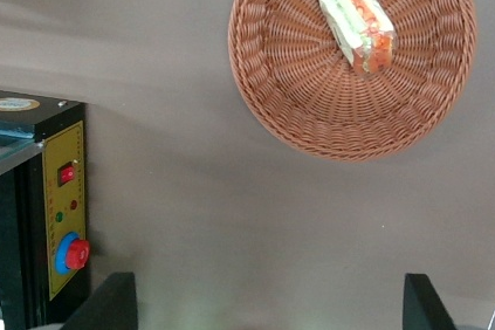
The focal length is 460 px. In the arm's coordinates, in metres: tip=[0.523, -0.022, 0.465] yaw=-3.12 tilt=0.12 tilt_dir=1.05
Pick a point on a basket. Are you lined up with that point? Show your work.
Basket: pixel (300, 87)
Going straight down, the gripper lands at: (317, 82)
Error right in the image ≈ -0.022 m
Error up in the image ≈ -0.006 m
Image right, in the arm's axes = (cos(yaw), sin(yaw)) = (cos(-3.12), sin(-3.12)) = (-1.000, -0.022)
Image up, in the arm's axes = (-sin(yaw), cos(yaw)) = (0.022, -1.000)
Move = error right × image right + error up × image up = -0.022 × (-1.000, -0.022) + (-0.006) × (0.022, -1.000) = (0.022, 0.006) m
New position = tip + move = (0.523, -0.022) + (0.022, 0.006) = (0.545, -0.016) m
Distance to move = √(0.022² + 0.006²) = 0.023 m
Lined up (within 0.02 m)? 0.023 ≥ 0.02, so no
